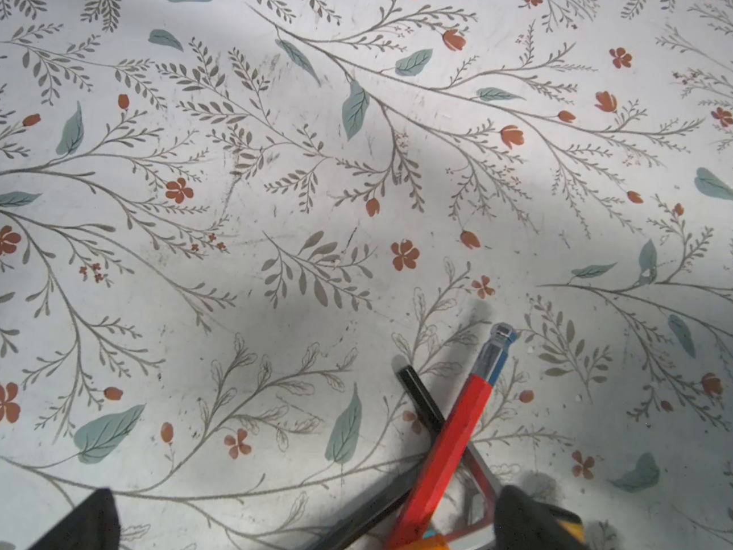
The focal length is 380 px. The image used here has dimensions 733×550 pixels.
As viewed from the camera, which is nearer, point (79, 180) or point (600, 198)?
point (79, 180)

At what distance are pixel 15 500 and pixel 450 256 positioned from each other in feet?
0.77

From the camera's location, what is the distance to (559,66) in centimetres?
28.6

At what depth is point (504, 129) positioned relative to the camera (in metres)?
0.26

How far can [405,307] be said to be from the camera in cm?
20.9

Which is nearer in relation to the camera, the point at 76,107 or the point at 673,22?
the point at 76,107

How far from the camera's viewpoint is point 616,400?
0.22 metres

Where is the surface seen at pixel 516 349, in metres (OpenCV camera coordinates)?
(0.076, 0.037, 0.216)

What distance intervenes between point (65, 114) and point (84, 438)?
168mm

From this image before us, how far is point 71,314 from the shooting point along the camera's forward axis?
6.58 inches

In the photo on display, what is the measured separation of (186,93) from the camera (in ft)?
0.72

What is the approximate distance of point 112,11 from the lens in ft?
0.74

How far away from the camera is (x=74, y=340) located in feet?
0.54

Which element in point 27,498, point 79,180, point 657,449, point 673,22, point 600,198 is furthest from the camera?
point 673,22

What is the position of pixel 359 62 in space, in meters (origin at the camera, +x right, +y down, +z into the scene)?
(-0.007, -0.126, 0.252)

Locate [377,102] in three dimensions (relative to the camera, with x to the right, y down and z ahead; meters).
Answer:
(0.004, -0.099, 0.246)

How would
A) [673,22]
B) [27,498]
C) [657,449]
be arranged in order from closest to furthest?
[27,498], [657,449], [673,22]

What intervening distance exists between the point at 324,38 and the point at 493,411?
0.756 feet

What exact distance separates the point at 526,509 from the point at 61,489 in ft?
0.59

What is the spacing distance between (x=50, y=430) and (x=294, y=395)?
0.11 metres

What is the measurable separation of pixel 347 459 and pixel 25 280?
0.18 meters

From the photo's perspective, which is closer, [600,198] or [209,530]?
[209,530]

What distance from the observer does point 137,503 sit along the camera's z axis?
0.15 meters
